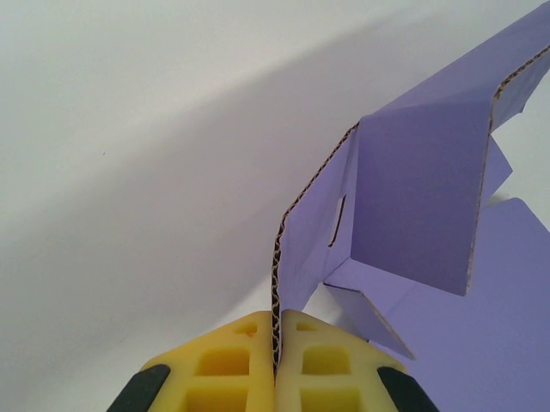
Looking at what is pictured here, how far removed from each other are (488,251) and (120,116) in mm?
282

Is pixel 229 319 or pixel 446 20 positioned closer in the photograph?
pixel 229 319

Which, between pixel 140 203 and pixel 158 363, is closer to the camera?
pixel 158 363

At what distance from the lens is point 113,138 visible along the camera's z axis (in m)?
0.221

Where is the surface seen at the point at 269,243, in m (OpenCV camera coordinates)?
(-0.002, 0.024, 0.216)

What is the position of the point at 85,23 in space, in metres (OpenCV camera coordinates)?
(-0.140, -0.137, 0.251)

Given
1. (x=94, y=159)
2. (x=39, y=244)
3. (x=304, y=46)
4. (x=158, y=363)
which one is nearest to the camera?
(x=158, y=363)

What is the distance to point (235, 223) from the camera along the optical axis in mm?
217

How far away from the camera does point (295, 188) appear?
0.235 m

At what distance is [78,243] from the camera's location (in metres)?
0.193

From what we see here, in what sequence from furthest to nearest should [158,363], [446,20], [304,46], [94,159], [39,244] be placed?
[446,20], [304,46], [94,159], [39,244], [158,363]

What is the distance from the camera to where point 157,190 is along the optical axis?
0.214 m

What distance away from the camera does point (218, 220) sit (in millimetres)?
215

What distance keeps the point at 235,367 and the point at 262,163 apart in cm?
17.8

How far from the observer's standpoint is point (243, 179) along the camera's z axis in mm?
230

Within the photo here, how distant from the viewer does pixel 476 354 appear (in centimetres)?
20.9

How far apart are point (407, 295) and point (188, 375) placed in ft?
0.630

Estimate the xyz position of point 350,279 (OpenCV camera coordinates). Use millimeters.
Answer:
(49, 46, 210)

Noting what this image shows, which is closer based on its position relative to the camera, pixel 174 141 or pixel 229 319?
pixel 229 319

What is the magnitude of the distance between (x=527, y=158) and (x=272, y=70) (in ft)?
0.775

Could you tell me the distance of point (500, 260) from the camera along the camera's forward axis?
0.806ft

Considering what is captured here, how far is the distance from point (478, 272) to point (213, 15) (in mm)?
289

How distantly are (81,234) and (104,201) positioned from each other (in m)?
0.024
